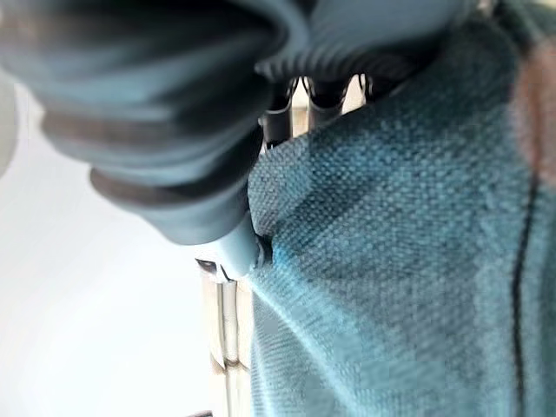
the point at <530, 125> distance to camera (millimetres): 72
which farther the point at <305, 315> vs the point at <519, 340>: point at <305, 315>
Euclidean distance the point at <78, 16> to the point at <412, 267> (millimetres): 100
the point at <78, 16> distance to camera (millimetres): 37
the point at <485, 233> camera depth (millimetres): 80
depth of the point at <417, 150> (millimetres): 85
